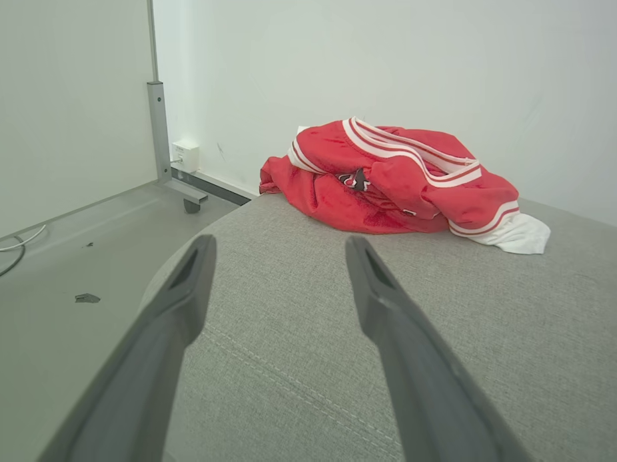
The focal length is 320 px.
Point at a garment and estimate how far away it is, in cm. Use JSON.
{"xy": [382, 180], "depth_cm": 32.8}
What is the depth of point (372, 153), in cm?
36.2
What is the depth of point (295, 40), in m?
0.777
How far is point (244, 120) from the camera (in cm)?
94.7
